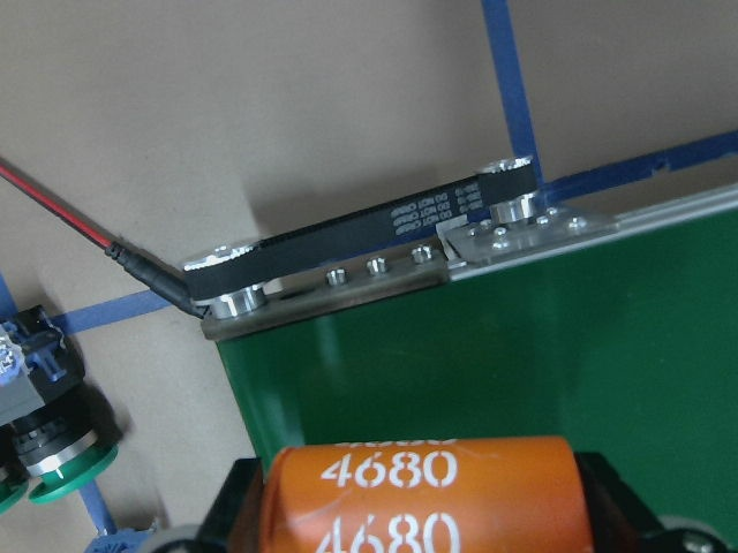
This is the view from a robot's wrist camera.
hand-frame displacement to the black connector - 10.4 centimeters to the left / 4.7 centimeters up / 7.7 centimeters forward
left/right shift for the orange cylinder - 0.7 centimeters to the right
